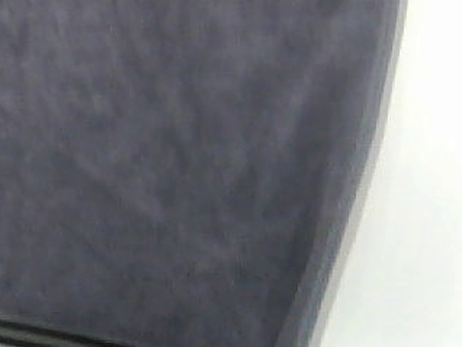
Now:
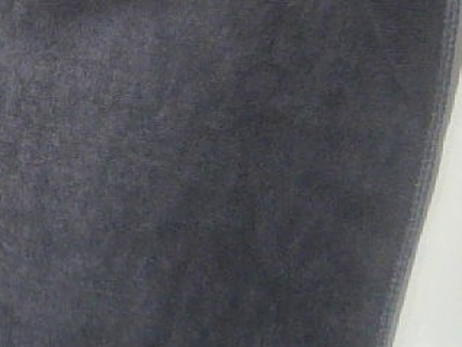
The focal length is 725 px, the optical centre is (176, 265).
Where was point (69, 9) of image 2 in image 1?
out of view
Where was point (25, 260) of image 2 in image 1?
out of view
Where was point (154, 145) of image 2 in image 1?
out of view
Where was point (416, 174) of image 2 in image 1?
out of view
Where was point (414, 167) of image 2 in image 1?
out of view
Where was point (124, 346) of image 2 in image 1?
out of view
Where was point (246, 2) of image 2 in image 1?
out of view
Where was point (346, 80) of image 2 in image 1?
out of view
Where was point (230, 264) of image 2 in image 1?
out of view
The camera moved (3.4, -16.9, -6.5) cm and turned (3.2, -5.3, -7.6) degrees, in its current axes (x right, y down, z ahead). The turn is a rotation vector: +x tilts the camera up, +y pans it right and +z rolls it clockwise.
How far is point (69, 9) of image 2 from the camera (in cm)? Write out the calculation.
Same point in image 1: out of view, so can't triangulate
Estimated depth ≈ 36.0 cm
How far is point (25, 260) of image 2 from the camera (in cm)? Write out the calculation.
Same point in image 1: out of view, so can't triangulate
Estimated depth ≈ 37.5 cm
